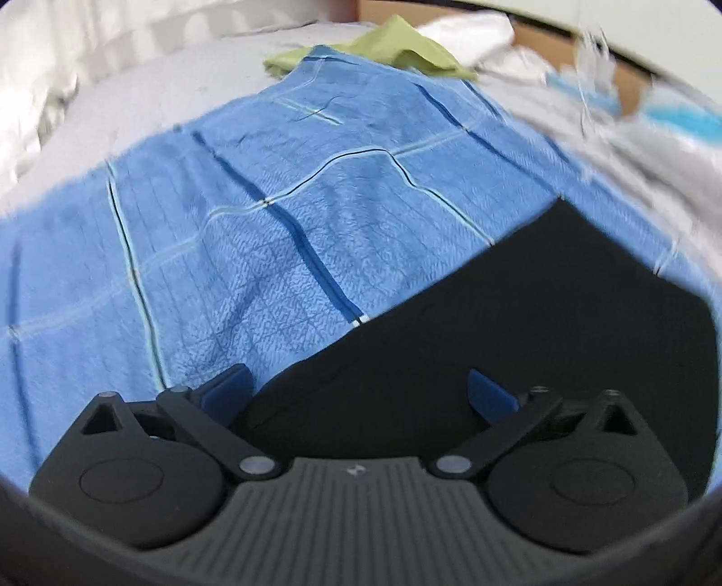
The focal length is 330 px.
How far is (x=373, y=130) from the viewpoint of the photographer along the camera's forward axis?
25.1cm

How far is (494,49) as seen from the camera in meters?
0.484

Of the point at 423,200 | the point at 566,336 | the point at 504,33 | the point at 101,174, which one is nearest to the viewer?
the point at 566,336

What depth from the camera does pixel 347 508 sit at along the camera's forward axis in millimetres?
45

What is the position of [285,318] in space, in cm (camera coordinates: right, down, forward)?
(-3.5, 1.6, 15.9)

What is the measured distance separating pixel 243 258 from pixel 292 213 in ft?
0.136

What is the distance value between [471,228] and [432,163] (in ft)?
0.224

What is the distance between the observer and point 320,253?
7.24 inches

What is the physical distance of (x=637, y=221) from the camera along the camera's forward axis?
0.206 metres

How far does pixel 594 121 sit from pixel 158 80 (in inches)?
32.54

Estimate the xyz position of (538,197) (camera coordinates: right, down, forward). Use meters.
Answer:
(0.137, -0.067, 0.226)

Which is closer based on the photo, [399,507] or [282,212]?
[399,507]

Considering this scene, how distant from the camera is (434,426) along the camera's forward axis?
0.127m

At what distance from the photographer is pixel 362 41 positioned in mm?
434

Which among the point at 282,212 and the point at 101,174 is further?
the point at 101,174

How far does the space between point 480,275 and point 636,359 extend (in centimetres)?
10.7

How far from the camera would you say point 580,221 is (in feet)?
0.682
